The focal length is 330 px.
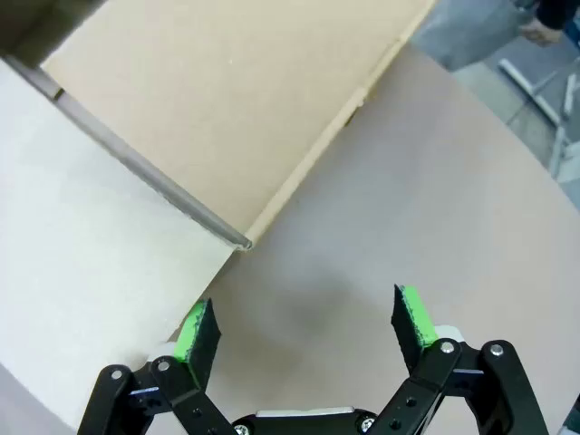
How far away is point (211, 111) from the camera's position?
0.409 ft

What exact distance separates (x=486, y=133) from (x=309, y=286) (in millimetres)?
234

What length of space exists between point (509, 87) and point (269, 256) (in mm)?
1570

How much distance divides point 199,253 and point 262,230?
0.03 m

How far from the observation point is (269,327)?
24.3 centimetres

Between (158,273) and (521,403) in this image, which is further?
(158,273)

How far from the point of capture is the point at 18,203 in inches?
4.83

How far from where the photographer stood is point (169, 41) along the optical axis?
11.1 cm

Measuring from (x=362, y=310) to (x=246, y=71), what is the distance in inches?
7.77

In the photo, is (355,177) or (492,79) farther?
(492,79)

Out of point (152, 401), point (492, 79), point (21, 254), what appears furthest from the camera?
point (492, 79)

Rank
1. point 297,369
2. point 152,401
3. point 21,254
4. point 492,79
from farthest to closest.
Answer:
point 492,79
point 297,369
point 21,254
point 152,401

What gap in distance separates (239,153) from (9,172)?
0.407 feet

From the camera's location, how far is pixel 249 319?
242 mm

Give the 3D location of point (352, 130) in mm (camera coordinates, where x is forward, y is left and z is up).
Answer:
(267, -52, 78)

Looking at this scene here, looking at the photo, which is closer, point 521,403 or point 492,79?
point 521,403

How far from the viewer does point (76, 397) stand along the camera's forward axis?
4.38 inches

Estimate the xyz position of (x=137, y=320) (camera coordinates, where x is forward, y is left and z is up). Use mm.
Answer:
(125, 64, -40)

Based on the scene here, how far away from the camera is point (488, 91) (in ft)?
3.91

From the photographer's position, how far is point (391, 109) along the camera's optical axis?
274mm

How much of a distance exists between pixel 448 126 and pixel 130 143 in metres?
0.28

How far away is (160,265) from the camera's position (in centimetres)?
13.1

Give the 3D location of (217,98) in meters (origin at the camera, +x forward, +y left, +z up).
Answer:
(0.125, 0.029, 0.051)
